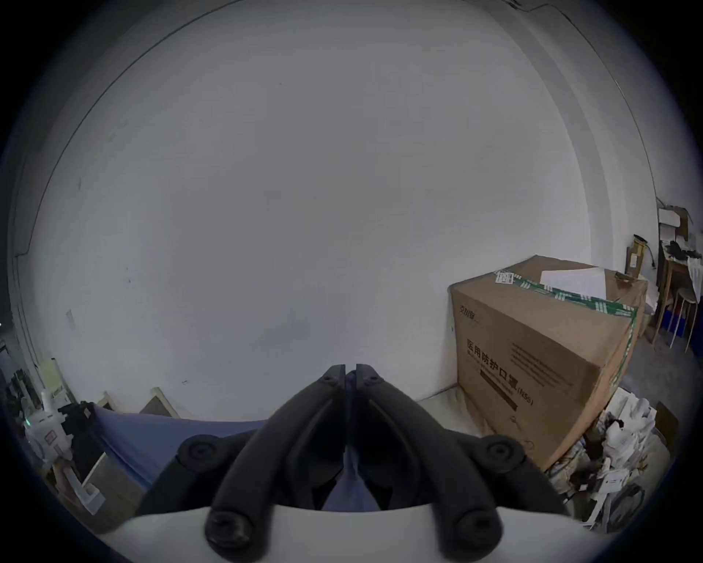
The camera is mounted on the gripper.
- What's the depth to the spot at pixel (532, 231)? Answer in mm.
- 701 millimeters
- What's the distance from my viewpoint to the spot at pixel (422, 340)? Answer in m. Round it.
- 0.76 meters
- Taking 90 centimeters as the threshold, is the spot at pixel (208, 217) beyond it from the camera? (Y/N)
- N
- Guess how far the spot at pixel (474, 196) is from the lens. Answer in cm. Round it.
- 66 centimeters
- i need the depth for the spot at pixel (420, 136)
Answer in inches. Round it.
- 23 inches
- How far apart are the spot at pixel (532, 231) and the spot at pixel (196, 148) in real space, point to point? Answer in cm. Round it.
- 145 centimeters
